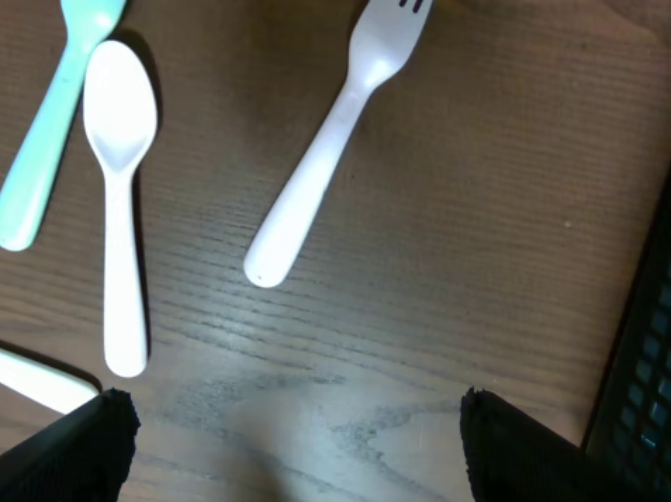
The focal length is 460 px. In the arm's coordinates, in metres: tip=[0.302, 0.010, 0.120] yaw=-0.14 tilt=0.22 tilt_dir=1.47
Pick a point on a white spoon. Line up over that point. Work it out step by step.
White spoon: pixel (118, 198)
Where the gripper would land: (294, 262)
Gap right in the image ≈ -0.082 m
Gap up in the image ≈ 0.030 m
Image right, in the arm's axes = (cos(yaw), sin(yaw)) = (cos(-0.14), sin(-0.14)) = (0.990, -0.140)
Image up, in the arm's axes = (-sin(yaw), cos(yaw)) = (0.140, 0.990)
Move = gap right × image right + gap up × image up = -0.082 × (0.990, -0.140) + 0.030 × (0.140, 0.990) = (-0.077, 0.041) m
Goal = tip + move = (0.302, 0.010) + (-0.077, 0.041) = (0.225, 0.051) m
Distance to move = √((-0.077)² + 0.041²) = 0.087 m
Lined up before the move (within 0.02 m)? 0.087 ≥ 0.02, so no
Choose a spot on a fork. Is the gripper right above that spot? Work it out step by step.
Fork: pixel (332, 141)
Where the gripper would land: (294, 262)
Gap right in the image ≈ 0.017 m
Gap up in the image ≈ 0.057 m
Image right, in the arm's axes = (cos(yaw), sin(yaw)) = (cos(-0.14), sin(-0.14)) = (0.990, -0.140)
Image up, in the arm's axes = (-sin(yaw), cos(yaw)) = (0.140, 0.990)
Move = gap right × image right + gap up × image up = 0.017 × (0.990, -0.140) + 0.057 × (0.140, 0.990) = (0.025, 0.054) m
Goal = tip + move = (0.302, 0.010) + (0.025, 0.054) = (0.327, 0.064) m
Distance to move = √(0.025² + 0.054²) = 0.060 m
Lined up (within 0.02 m)? 0.060 ≥ 0.02, so no
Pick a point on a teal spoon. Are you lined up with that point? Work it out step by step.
Teal spoon: pixel (52, 128)
Where the gripper would land: (294, 262)
Gap right in the image ≈ -0.110 m
Gap up in the image ≈ 0.061 m
Image right, in the arm's axes = (cos(yaw), sin(yaw)) = (cos(-0.14), sin(-0.14)) = (0.990, -0.140)
Image up, in the arm's axes = (-sin(yaw), cos(yaw)) = (0.140, 0.990)
Move = gap right × image right + gap up × image up = -0.110 × (0.990, -0.140) + 0.061 × (0.140, 0.990) = (-0.100, 0.076) m
Goal = tip + move = (0.302, 0.010) + (-0.100, 0.076) = (0.202, 0.086) m
Distance to move = √((-0.100)² + 0.076²) = 0.126 m
Lined up (within 0.02 m)? 0.126 ≥ 0.02, so no
